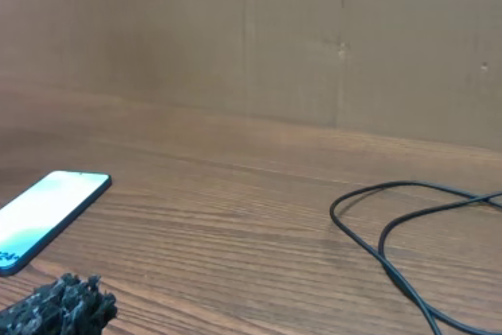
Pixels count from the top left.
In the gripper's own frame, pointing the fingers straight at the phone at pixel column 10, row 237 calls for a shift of 27.8 centimeters to the left and 17.1 centimeters down.
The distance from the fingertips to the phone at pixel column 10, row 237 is 40.9 centimeters.
